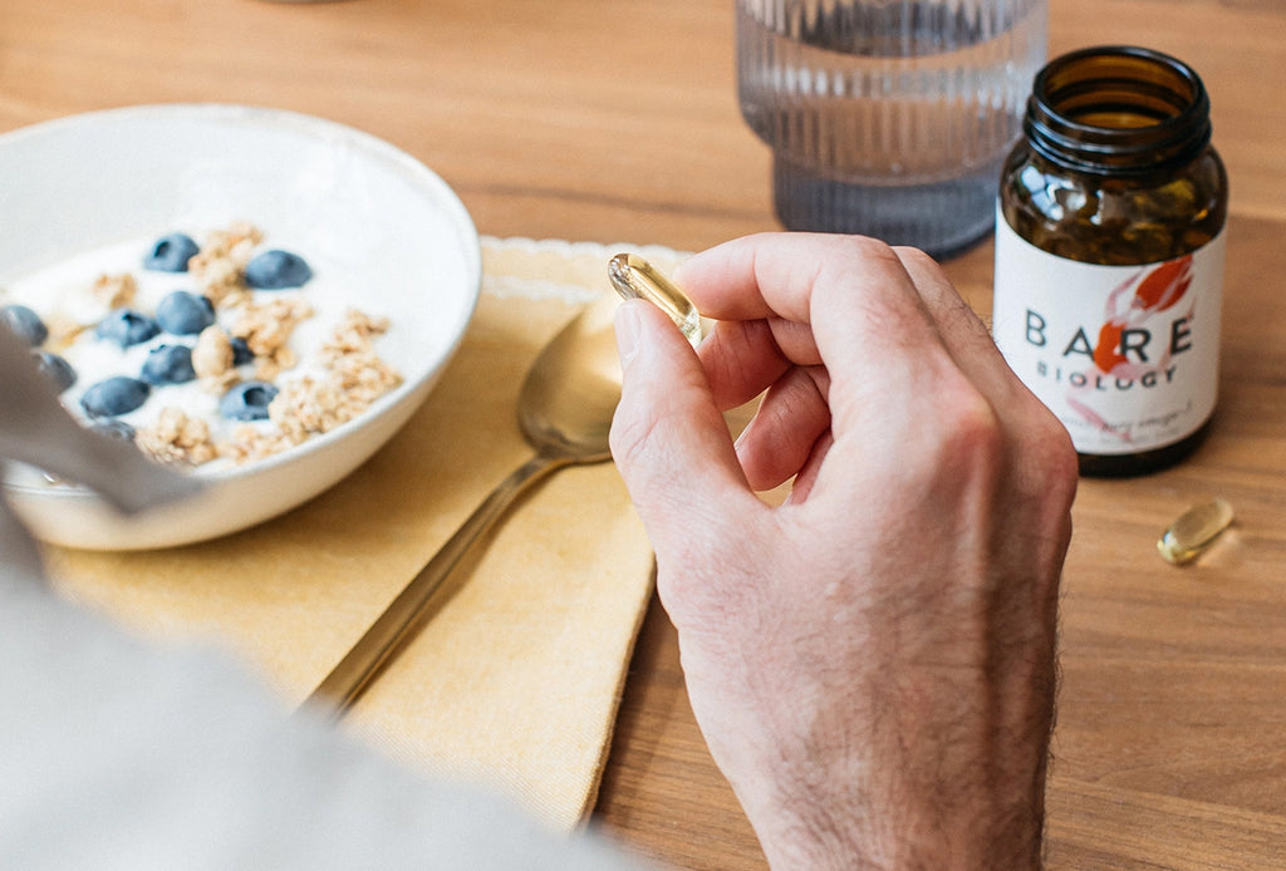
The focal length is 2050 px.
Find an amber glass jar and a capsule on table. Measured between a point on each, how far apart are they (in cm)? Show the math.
Amber glass jar: at (1117, 255), depth ≈ 47.6 cm
Capsule on table: at (1194, 531), depth ≈ 49.7 cm
Difference in the image plane ≈ 6.9 cm
Depth difference = 49.7 - 47.6 = 2.1 cm
Total distance = sqrt(difference in the image plane^2 + depth difference^2) = sqrt(6.9^2 + 2.1^2) = 7.2 cm
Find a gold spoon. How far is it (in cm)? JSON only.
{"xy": [559, 443], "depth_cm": 53.4}
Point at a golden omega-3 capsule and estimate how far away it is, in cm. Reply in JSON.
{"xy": [654, 291], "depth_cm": 43.2}
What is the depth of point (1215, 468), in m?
0.518
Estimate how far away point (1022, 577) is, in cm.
38.2
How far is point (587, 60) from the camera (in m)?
0.712
